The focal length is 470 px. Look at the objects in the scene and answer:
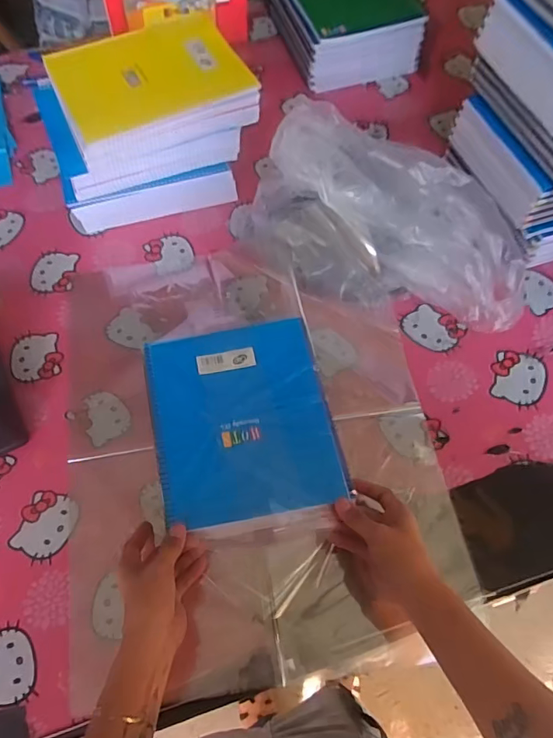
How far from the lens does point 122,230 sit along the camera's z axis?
32.27 inches

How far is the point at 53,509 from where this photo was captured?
54.1 cm

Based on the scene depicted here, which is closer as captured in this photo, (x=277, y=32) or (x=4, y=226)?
(x=4, y=226)

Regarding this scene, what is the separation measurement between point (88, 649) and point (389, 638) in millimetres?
358

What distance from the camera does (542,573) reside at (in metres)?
0.530

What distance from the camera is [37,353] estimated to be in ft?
2.211

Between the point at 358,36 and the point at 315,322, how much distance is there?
577mm

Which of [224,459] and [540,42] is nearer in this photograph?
[224,459]

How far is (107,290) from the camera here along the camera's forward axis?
0.746m

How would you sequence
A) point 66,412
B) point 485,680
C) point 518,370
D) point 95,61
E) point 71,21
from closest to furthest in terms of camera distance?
point 485,680 < point 66,412 < point 518,370 < point 95,61 < point 71,21

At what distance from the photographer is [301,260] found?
2.391ft

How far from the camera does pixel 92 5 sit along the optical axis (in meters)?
1.117

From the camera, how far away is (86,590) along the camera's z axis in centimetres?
48.5

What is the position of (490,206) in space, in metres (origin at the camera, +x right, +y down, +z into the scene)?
(0.258, -0.183, 0.666)

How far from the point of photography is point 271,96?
3.327 ft

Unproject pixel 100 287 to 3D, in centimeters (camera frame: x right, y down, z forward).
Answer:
(-27.4, -10.9, 74.9)

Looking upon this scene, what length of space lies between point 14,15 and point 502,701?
8.852 ft

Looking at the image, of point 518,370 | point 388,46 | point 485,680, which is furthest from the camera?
point 388,46

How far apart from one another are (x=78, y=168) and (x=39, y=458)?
16.96 inches

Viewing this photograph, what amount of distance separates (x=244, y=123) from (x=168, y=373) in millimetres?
398

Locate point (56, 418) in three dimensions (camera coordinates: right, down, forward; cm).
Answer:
(-29.8, 7.4, 61.3)

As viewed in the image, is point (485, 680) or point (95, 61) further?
point (95, 61)

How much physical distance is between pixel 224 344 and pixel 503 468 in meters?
0.383
